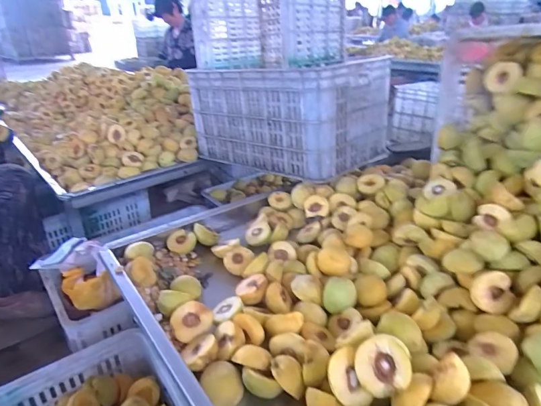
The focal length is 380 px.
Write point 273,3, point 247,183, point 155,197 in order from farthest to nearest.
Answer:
point 155,197, point 247,183, point 273,3

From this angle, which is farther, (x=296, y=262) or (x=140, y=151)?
(x=140, y=151)

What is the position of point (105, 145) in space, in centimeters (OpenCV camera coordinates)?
(-56.1, -19.7, 128.0)

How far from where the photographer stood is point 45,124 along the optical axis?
1836 mm

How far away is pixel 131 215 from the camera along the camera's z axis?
1.500 metres

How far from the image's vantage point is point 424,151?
116.3 centimetres

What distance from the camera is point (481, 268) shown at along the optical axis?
1.989 feet

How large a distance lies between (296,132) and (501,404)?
657 mm

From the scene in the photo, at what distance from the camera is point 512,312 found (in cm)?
53.4

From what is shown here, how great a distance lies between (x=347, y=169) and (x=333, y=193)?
0.389 feet

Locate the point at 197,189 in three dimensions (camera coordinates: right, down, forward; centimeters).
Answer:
(-33.7, -6.0, 172.9)

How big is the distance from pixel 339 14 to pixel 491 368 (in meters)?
0.885

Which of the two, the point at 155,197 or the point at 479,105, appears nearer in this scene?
the point at 479,105

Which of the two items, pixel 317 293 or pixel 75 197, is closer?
pixel 317 293

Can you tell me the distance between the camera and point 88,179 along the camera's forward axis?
1.157 metres

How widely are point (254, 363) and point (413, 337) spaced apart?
22.3 centimetres

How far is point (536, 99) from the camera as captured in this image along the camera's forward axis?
0.665 metres

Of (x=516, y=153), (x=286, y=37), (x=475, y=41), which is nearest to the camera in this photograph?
(x=516, y=153)

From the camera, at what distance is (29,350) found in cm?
107.5

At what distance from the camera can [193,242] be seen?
0.825 m

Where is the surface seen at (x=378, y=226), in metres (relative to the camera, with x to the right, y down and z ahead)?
(0.228, 0.050, 0.797)

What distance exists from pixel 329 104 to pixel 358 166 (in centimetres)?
25.0

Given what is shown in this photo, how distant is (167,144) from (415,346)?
102.3cm
